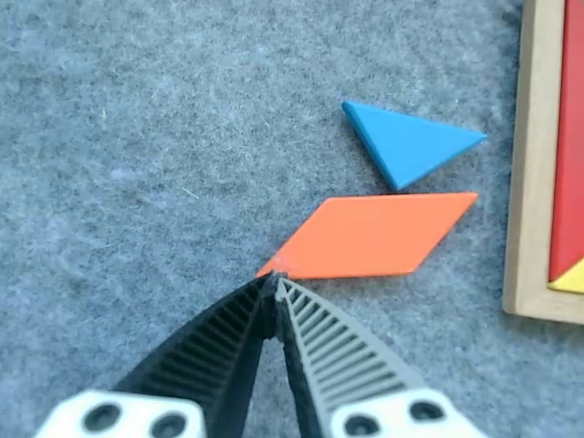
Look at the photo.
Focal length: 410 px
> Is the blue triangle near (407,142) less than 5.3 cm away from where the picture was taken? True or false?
False
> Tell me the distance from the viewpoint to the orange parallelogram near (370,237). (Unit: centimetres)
Approximately 12.7 cm.
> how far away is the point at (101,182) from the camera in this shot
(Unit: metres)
The depth is 0.138 m.
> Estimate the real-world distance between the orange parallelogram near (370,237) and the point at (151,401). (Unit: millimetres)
roughly 77 mm
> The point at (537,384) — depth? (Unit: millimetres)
Somewhere near 132 mm.
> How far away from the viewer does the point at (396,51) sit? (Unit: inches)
I'd estimate 5.6 in.
